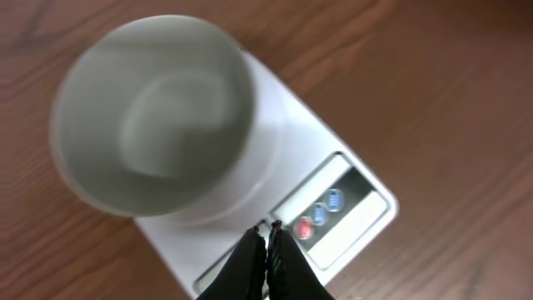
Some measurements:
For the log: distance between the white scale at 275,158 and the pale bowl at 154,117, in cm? Somewhere around 9.3 cm.
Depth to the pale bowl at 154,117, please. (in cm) 19.8 cm from the camera.
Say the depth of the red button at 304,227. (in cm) 19.0 cm.
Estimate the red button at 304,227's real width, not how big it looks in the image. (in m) 0.015 m or so.
